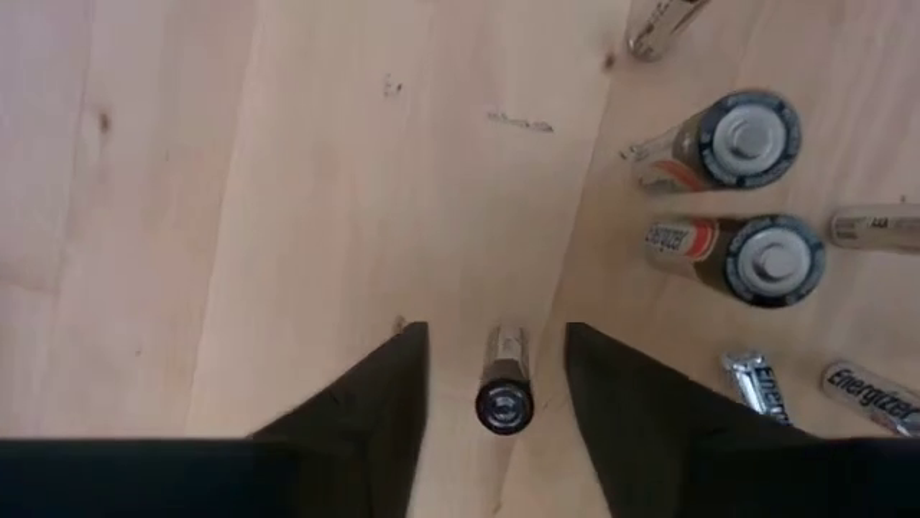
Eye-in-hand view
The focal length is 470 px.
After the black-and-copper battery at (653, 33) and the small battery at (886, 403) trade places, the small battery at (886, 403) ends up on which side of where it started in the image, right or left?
Left
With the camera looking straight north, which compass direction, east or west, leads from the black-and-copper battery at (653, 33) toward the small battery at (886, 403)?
East
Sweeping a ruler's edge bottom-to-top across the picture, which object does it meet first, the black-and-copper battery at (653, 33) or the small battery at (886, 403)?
The small battery
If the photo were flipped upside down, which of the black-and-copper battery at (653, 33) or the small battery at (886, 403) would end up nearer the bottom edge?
The black-and-copper battery
